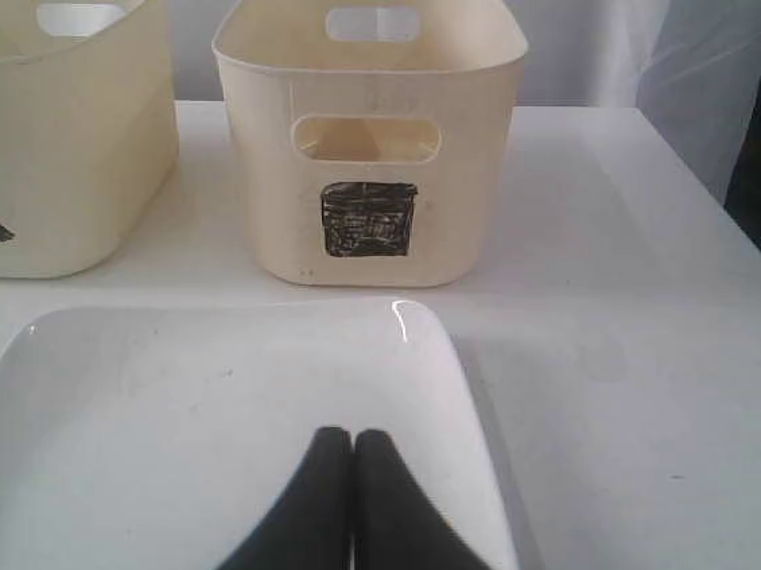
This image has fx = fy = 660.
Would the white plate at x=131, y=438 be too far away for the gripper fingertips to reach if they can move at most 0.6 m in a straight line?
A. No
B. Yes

A

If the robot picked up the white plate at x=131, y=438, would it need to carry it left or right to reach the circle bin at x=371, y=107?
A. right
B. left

A

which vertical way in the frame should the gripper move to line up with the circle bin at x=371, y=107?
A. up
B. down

A

